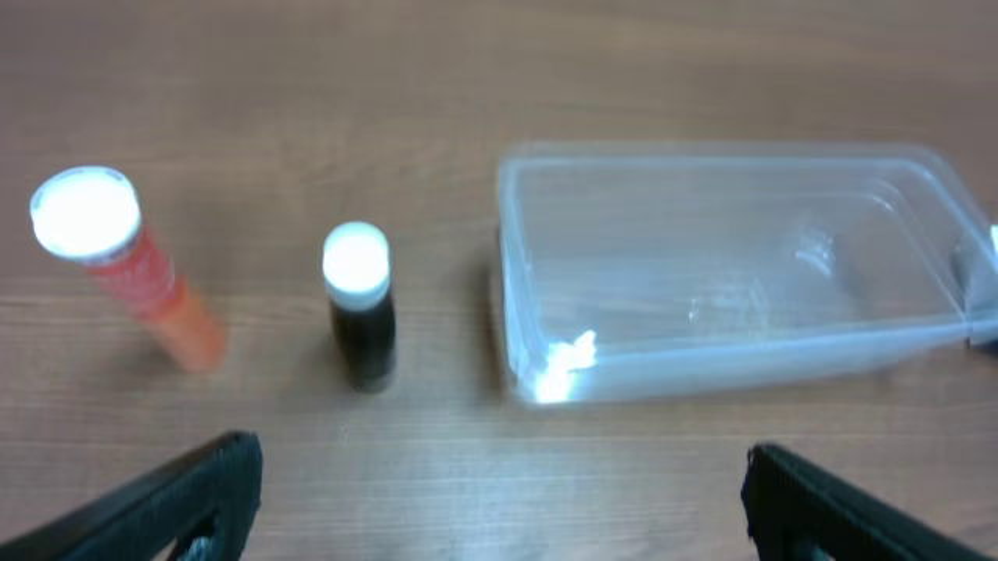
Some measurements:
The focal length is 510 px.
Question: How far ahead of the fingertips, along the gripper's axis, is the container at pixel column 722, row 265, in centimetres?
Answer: 30 centimetres more.

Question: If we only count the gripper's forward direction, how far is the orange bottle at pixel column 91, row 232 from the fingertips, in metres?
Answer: 0.10 metres in the pointing direction.

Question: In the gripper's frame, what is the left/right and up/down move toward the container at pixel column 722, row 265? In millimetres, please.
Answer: The alignment correction needed for the container at pixel column 722, row 265 in the end effector's frame is 177 millimetres to the right and 94 millimetres down.

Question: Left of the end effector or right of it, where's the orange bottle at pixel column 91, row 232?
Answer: Left, judging by the image.

